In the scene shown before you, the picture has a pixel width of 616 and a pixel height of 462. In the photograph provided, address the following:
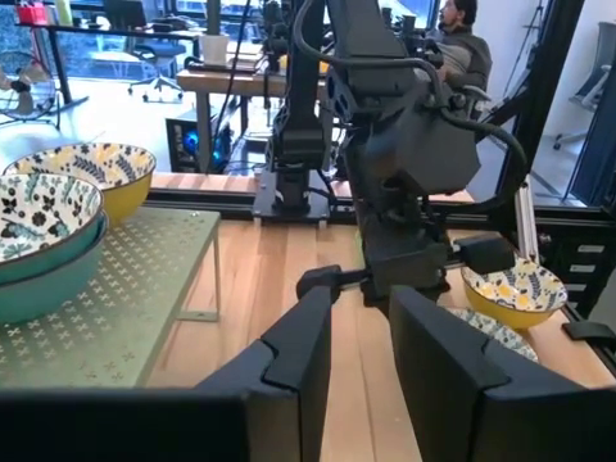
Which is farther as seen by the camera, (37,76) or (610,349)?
(37,76)

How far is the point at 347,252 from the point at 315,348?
56.3 centimetres

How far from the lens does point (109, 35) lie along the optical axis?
3479 millimetres

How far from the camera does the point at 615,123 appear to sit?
2647 mm

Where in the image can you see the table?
(335, 321)

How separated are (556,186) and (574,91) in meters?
0.897

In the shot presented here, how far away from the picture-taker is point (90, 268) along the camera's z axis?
0.274 metres

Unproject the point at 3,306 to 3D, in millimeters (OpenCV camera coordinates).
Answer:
(-172, 43, 240)

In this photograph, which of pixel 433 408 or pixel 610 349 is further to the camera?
pixel 610 349

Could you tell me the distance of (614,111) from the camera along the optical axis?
2661mm

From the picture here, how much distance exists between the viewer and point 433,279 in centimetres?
32.8

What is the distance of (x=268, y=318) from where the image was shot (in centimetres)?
49.8

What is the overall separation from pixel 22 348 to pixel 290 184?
0.477m

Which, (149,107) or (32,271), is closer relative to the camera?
(32,271)

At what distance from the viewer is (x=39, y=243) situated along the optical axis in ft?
0.973

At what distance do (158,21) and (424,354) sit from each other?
4.088 meters

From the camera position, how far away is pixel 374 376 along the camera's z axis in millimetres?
427

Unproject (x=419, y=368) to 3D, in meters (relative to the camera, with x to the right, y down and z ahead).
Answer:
(0.022, 0.028, 0.082)
